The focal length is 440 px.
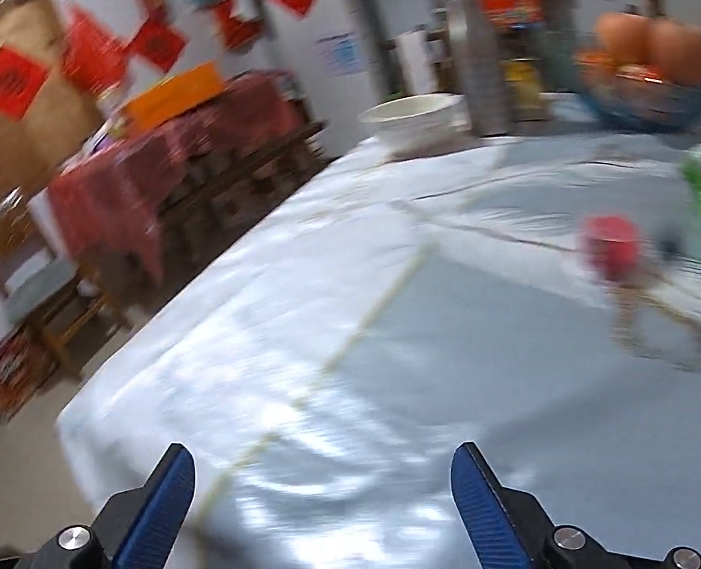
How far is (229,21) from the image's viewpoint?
8.132 ft

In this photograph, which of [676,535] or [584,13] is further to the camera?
[584,13]

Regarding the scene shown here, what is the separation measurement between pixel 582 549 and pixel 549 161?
405 millimetres

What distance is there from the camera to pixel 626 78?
388 mm

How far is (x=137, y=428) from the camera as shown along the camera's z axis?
0.24 metres

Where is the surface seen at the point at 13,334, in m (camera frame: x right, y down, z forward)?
(-1.593, 0.188, 1.621)

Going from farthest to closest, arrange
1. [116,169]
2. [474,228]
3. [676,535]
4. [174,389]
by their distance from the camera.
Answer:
1. [116,169]
2. [474,228]
3. [174,389]
4. [676,535]

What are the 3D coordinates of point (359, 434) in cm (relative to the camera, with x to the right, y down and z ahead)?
(0.5, 7.1, 19.8)

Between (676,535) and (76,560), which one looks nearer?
(76,560)

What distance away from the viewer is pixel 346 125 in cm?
262.1

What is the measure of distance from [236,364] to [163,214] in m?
1.38

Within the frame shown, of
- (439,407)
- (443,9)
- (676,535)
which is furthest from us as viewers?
(443,9)

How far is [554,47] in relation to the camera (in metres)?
1.85

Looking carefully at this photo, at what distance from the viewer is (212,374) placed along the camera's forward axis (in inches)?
10.52

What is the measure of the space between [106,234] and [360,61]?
1.64 m

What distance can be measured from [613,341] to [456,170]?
10.46 inches

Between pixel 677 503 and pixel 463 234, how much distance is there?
235 millimetres

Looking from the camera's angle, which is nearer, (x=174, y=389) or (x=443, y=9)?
(x=174, y=389)

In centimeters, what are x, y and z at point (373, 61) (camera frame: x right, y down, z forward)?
(14.1, -129.0, 230.1)

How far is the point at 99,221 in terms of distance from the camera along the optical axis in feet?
5.04

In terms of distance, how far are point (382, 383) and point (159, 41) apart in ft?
9.20

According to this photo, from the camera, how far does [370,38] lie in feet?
7.41

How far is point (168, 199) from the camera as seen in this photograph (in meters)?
1.53
